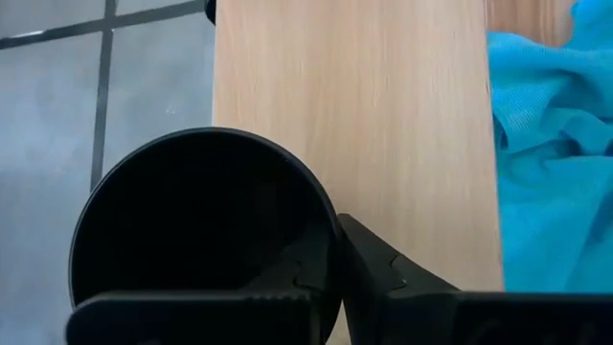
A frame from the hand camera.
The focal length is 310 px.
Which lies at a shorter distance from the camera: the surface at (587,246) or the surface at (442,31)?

the surface at (442,31)

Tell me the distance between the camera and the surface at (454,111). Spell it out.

twenty centimetres

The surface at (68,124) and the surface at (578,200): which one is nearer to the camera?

the surface at (578,200)

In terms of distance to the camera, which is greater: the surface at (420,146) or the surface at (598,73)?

the surface at (598,73)

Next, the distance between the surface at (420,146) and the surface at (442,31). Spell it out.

eight centimetres

